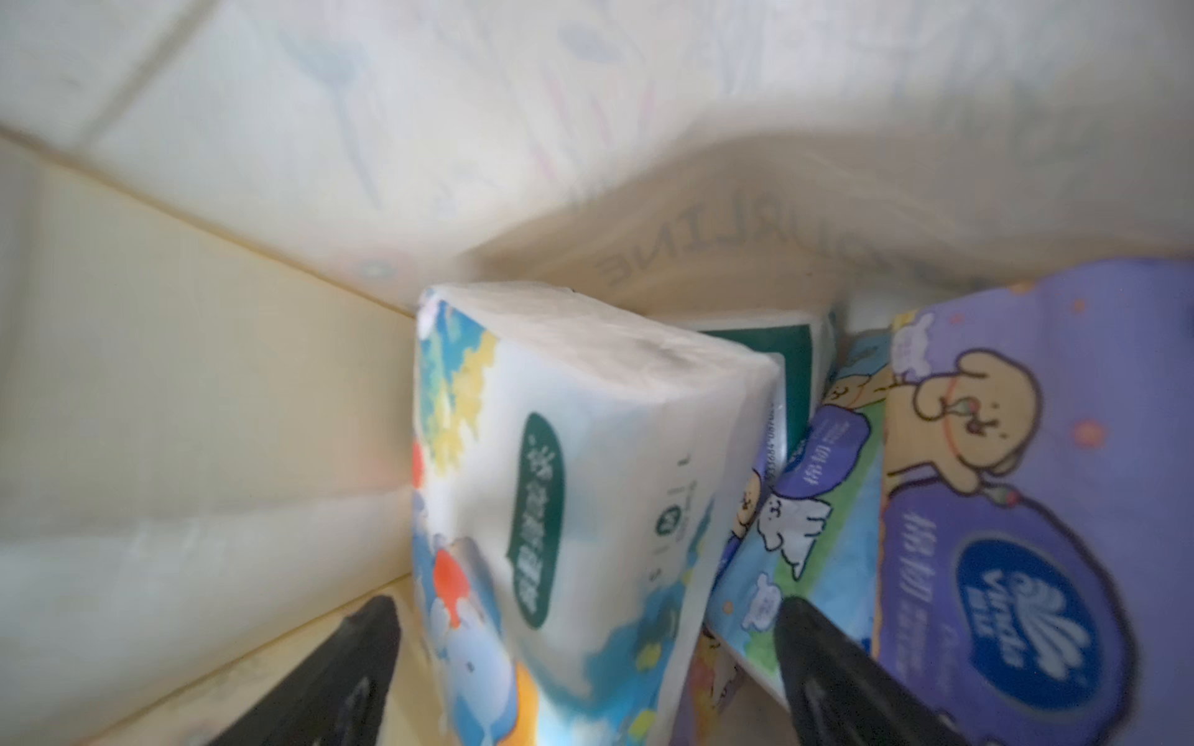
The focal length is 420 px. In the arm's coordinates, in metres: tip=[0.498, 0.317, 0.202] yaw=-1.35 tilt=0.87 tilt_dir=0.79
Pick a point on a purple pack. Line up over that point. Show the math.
Purple pack: at (1034, 516)
Going straight down, the gripper lands at: (585, 614)
Offset right in the picture: about 0.083 m
Offset up in the picture: about 0.021 m
Picture right, in the arm's axes = (cos(yaw), sin(yaw)) = (cos(-1.35), sin(-1.35)) = (0.219, -0.976)
Picture up, in the arm's axes = (-sin(yaw), cos(yaw)) = (0.976, 0.219)
Move = offset right * picture right + offset up * picture up = 0.083 * (0.219, -0.976) + 0.021 * (0.976, 0.219) = (0.039, -0.076) m
New position = tip + move = (0.498, 0.317) + (0.039, -0.076) = (0.537, 0.241) m
Distance to move = sqrt(0.039^2 + (-0.076)^2) = 0.085 m
Lined up before moving (within 0.02 m)? 0.085 >= 0.02, so no
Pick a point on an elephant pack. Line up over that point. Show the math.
Elephant pack: at (568, 492)
Going straight down, the gripper lands at: (585, 614)
Offset right in the picture: about 0.010 m (as if seen from straight overhead; perspective puts the point's pixel left of the landing spot)
Offset up in the picture: about 0.024 m
Picture right, in the arm's axes = (cos(yaw), sin(yaw)) = (cos(-1.35), sin(-1.35)) = (0.219, -0.976)
Picture up, in the arm's axes = (-sin(yaw), cos(yaw)) = (0.976, 0.219)
Move = offset right * picture right + offset up * picture up = 0.010 * (0.219, -0.976) + 0.024 * (0.976, 0.219) = (0.026, -0.005) m
New position = tip + move = (0.498, 0.317) + (0.026, -0.005) = (0.524, 0.312) m
Distance to move = sqrt(0.026^2 + (-0.005)^2) = 0.026 m
Lined up before moving (within 0.02 m)? 0.026 >= 0.02, so no
